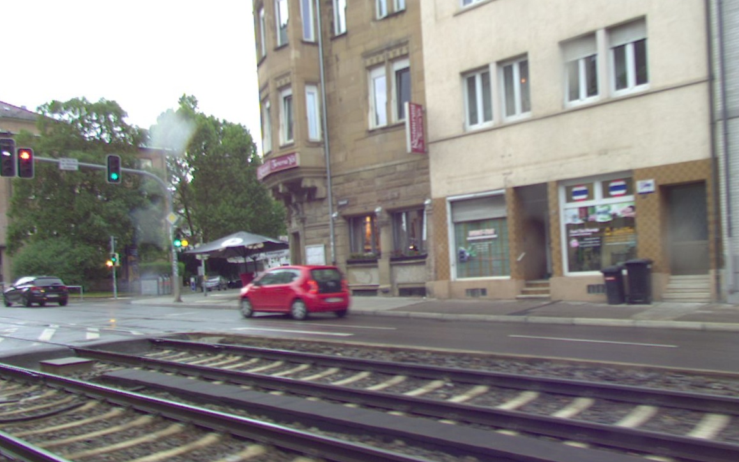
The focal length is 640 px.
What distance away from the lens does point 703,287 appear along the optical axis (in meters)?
14.4

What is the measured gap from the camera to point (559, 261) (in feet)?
55.3

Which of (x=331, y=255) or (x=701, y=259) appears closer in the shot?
(x=701, y=259)

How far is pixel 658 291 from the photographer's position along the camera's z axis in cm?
1485

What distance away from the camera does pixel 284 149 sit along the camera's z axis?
23.5 metres

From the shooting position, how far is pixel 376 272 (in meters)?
21.8

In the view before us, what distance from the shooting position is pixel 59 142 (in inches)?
2015

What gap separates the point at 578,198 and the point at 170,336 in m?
10.7

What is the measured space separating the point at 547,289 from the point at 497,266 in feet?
5.98

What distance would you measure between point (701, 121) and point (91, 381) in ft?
43.9

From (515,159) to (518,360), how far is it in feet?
34.9

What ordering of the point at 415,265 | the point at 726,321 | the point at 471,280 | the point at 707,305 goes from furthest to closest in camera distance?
the point at 415,265 > the point at 471,280 > the point at 707,305 > the point at 726,321

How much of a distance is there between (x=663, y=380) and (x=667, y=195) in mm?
9935

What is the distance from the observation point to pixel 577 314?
1430cm

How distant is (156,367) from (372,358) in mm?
3319

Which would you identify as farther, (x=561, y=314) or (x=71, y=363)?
(x=561, y=314)

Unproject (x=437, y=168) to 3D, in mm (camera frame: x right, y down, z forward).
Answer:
(2130, -1878, 19794)

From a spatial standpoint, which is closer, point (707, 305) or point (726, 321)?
point (726, 321)

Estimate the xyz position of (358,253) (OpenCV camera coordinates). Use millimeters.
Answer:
(-364, 797, 23154)

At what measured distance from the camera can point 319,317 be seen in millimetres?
16142

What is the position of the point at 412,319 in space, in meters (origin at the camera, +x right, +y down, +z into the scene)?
(1.17, 2.30, 16.81)

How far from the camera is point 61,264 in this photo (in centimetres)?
4694

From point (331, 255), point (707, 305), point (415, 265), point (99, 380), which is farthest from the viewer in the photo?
point (331, 255)
